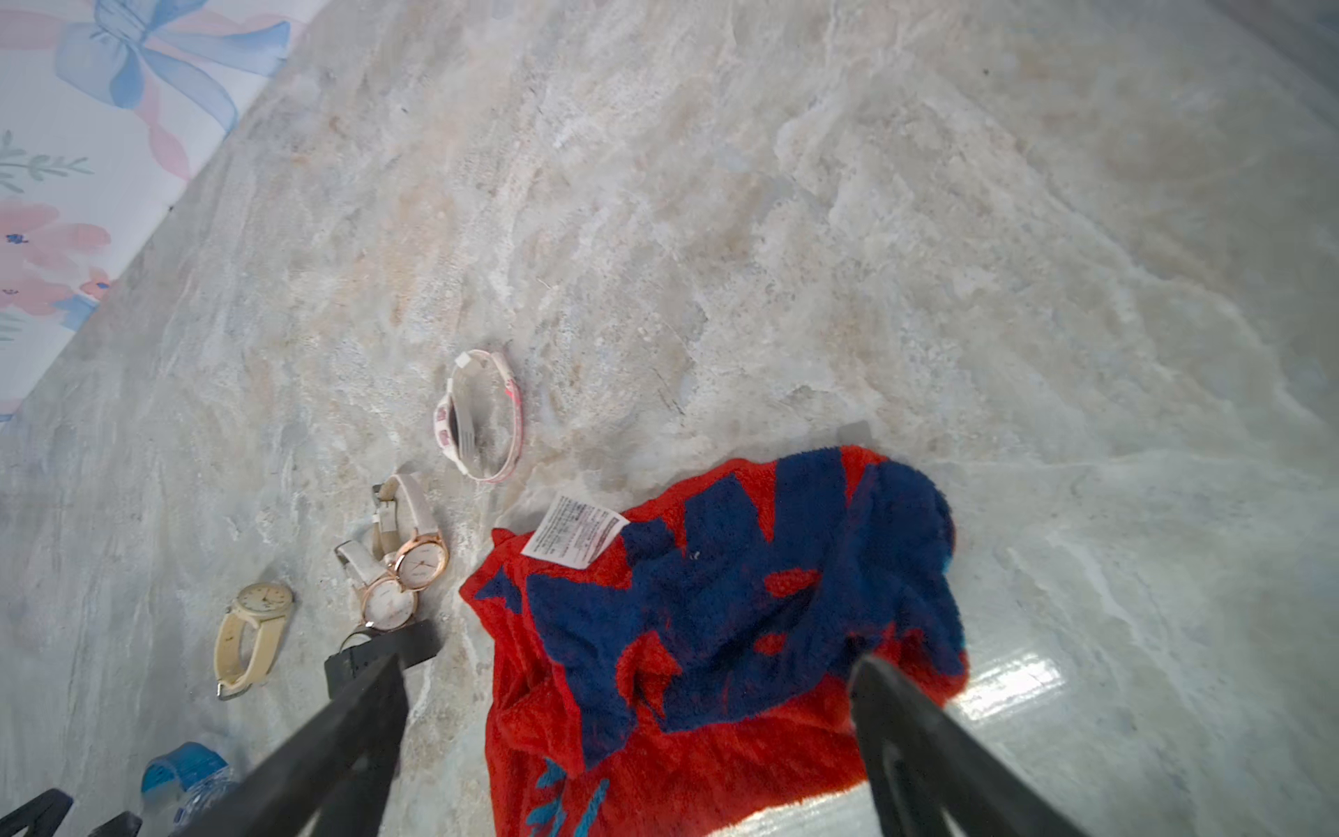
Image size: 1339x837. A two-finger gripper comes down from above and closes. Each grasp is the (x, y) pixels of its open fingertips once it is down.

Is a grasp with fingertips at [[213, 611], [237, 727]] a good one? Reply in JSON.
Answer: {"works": false, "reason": "slips"}

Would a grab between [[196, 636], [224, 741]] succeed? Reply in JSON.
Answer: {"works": false, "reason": "misses"}

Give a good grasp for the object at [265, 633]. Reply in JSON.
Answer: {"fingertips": [[236, 588], [270, 695]]}

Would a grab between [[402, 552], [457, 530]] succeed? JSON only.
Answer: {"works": true}

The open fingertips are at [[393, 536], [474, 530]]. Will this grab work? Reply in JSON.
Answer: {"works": true}

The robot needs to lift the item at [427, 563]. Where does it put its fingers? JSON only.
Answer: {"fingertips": [[398, 507], [463, 578]]}

